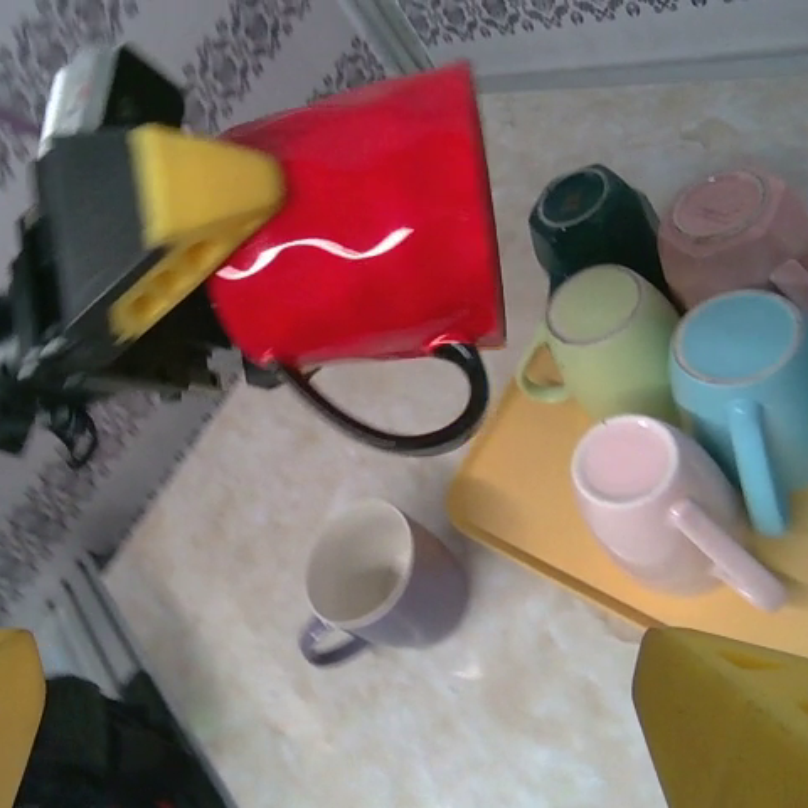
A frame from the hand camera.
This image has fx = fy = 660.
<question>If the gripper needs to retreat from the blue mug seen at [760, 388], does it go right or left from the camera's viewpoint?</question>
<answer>left</answer>
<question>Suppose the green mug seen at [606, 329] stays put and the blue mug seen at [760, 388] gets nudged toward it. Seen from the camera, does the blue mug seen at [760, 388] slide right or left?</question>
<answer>left</answer>
